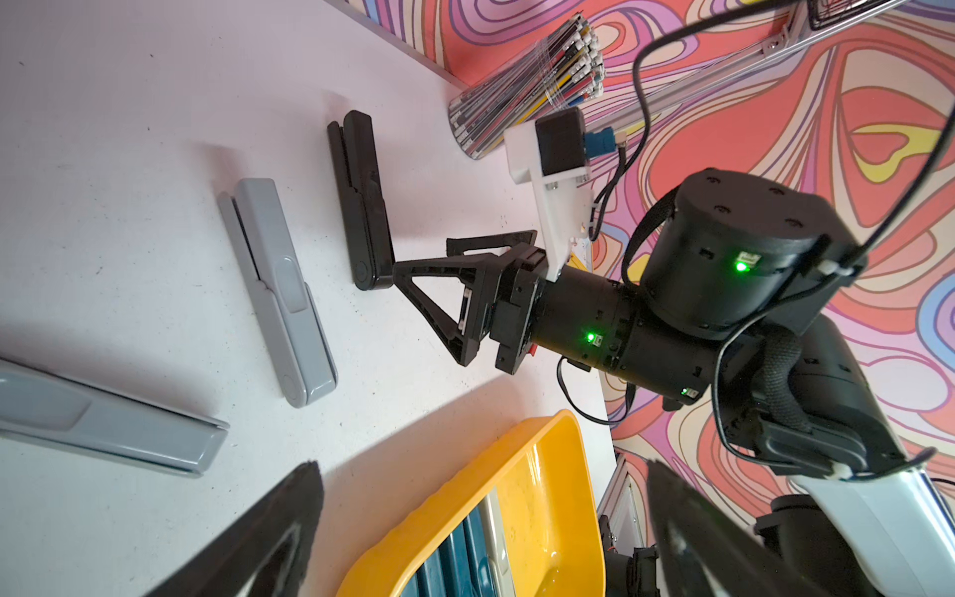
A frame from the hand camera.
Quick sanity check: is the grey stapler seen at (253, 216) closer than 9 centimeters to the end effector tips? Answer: no
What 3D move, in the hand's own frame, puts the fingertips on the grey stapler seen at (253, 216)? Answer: 14.0 centimeters to the left, then 3.4 centimeters up, then 14.4 centimeters forward
